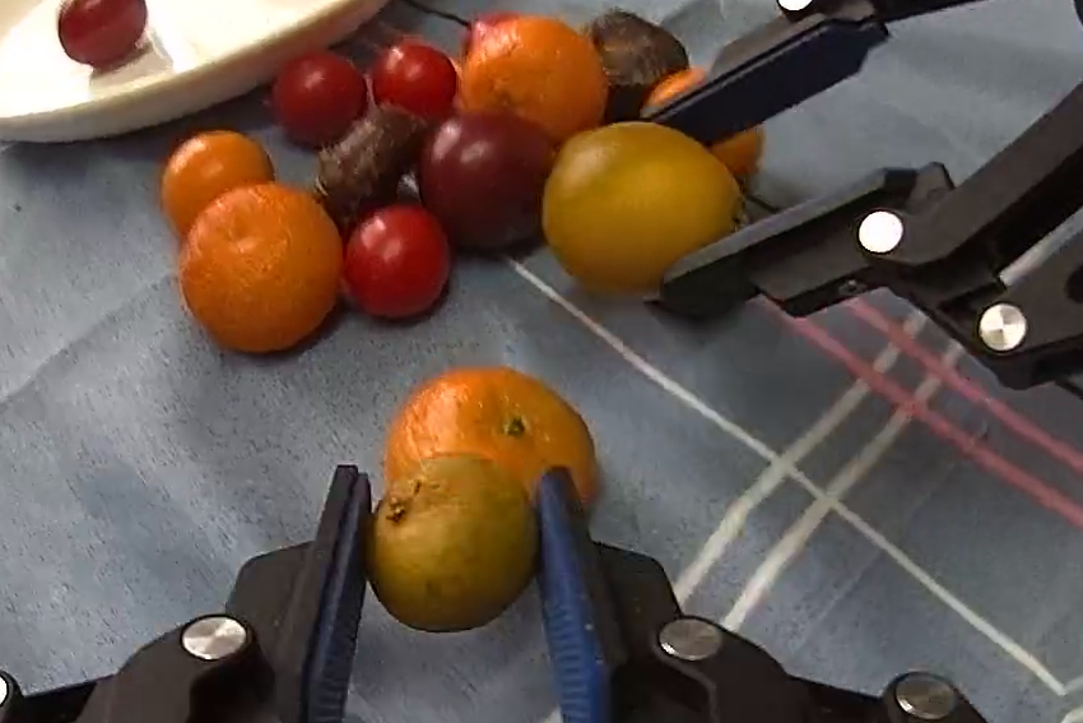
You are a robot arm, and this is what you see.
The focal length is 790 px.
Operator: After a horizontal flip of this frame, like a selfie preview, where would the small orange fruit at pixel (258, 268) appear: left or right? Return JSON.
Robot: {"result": "right"}
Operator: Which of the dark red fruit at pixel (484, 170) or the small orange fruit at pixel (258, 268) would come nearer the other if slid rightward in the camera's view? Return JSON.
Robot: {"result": "the small orange fruit"}
